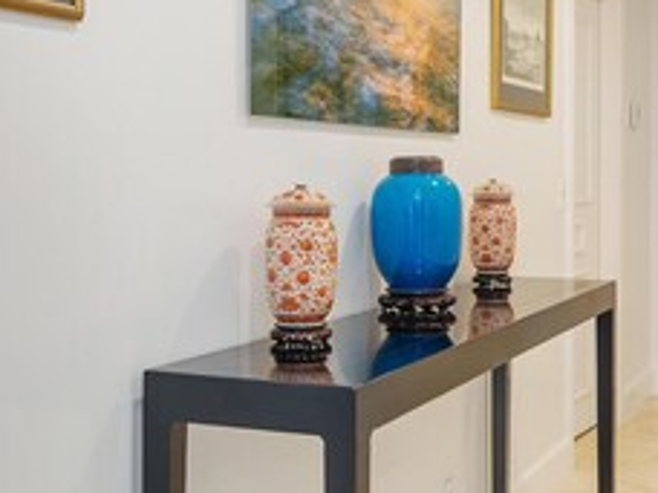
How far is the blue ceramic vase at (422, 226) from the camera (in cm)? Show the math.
Edges: (416, 157), (416, 295)
Real size ≈ 29.5 cm
Apparent size = 295 − 157 = 138 px
Focal length ≈ 1110 px
Distance from the camera = focal length × real size ÷ apparent size = 1110 × 29.5 ÷ 138 = 237.3 cm
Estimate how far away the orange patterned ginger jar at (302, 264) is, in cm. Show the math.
Edges: (301, 184), (301, 366)
Real size ≈ 31.3 cm
Apparent size = 366 − 184 = 182 px
Distance from the camera = focal length × real size ÷ apparent size = 1110 × 31.3 ÷ 182 = 190.9 cm
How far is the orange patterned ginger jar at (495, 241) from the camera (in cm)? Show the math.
Edges: (492, 179), (492, 301)
Real size ≈ 31.8 cm
Apparent size = 301 − 179 = 122 px
Distance from the camera = focal length × real size ÷ apparent size = 1110 × 31.8 ÷ 122 = 289.3 cm
